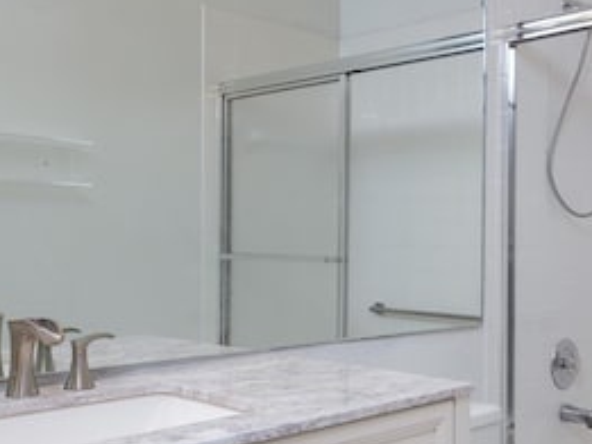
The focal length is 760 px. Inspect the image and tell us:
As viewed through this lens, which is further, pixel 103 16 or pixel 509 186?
pixel 509 186

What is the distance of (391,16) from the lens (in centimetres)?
202

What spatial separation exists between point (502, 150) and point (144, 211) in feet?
3.82

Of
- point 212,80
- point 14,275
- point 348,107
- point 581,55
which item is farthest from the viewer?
point 581,55

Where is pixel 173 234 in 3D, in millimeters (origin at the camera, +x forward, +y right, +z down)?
(1574, -241, 27)

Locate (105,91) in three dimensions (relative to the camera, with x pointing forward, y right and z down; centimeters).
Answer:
(149, -35, -24)

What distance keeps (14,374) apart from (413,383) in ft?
2.14

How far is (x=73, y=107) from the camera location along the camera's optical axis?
145cm

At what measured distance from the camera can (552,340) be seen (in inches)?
93.1

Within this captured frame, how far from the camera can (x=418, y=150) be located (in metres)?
2.12

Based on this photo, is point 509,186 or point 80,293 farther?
point 509,186

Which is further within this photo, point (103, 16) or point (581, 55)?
point (581, 55)

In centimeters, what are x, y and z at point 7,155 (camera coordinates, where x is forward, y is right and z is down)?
(138, -49, -11)

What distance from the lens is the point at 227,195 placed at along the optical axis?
5.45 ft

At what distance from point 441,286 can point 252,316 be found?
67 cm

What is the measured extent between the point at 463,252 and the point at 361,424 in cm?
113

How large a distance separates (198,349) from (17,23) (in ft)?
2.25

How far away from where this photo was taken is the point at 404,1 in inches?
80.5

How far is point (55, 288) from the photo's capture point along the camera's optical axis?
1.40 metres

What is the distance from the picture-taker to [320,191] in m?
1.91

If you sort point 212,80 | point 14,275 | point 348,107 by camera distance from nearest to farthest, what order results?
point 14,275, point 212,80, point 348,107

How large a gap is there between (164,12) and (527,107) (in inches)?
47.9

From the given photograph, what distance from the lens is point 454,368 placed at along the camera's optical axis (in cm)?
210
